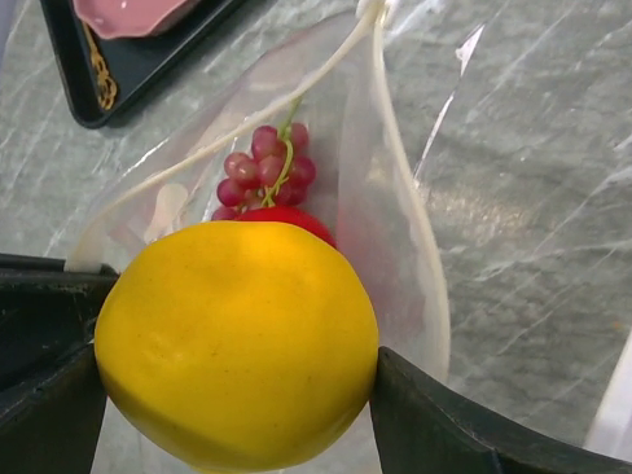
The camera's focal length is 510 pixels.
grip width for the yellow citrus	2.7 in
